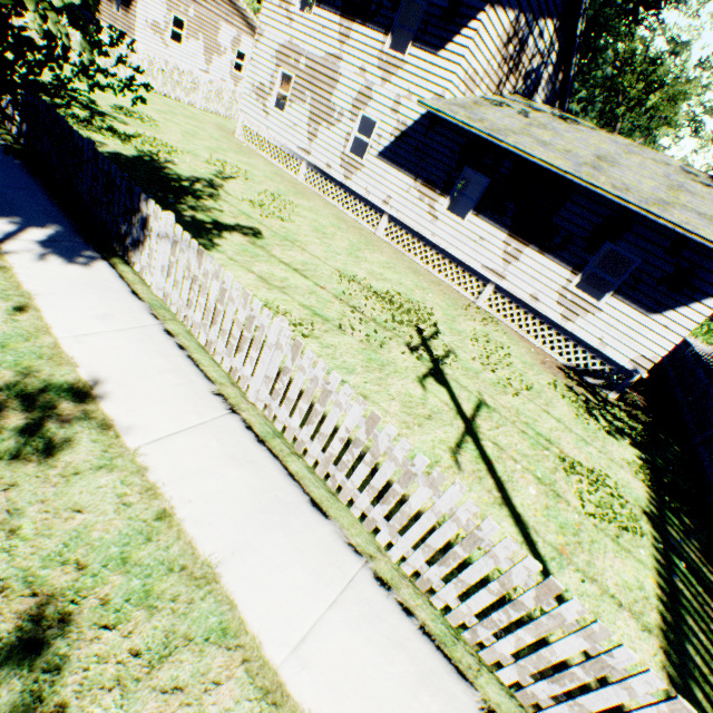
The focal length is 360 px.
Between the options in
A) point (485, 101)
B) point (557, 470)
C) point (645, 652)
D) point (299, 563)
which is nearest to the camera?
point (299, 563)

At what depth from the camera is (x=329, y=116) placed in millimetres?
14664

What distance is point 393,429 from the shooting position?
132 inches

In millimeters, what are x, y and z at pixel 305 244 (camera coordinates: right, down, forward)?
(-1451, -3204, 10203)

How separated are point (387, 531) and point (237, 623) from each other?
1.57m

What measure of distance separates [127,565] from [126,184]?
17.0ft

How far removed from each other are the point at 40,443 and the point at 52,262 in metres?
3.18

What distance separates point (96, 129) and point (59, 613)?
1270 centimetres

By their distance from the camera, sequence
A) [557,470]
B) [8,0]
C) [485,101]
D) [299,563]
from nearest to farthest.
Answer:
[8,0] < [299,563] < [557,470] < [485,101]

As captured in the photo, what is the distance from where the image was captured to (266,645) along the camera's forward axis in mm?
2680

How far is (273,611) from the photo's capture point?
2.87 meters

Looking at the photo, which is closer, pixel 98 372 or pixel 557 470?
pixel 98 372

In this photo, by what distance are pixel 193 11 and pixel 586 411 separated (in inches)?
1322

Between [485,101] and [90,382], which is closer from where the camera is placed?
[90,382]

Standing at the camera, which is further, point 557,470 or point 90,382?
point 557,470

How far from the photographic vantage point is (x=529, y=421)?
296 inches

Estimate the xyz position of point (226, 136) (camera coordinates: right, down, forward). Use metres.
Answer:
(-6.37, -10.79, 17.48)

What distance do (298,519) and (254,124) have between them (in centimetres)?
1898

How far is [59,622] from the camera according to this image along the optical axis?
7.61ft

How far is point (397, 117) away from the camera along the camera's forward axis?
13.0 metres

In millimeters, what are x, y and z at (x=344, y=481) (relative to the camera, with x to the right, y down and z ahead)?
(-129, 1382, 3932)

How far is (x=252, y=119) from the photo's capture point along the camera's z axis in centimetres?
1717

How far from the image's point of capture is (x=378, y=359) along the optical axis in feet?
22.6
